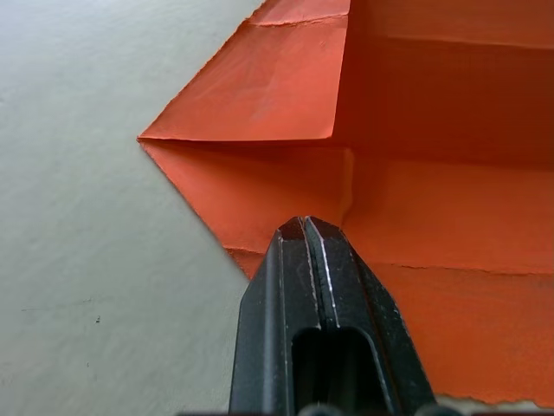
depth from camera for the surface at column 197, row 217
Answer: 11cm
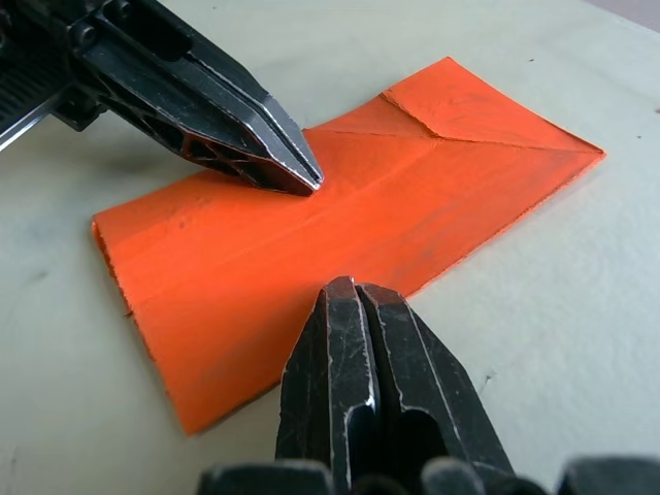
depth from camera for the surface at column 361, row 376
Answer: 6cm
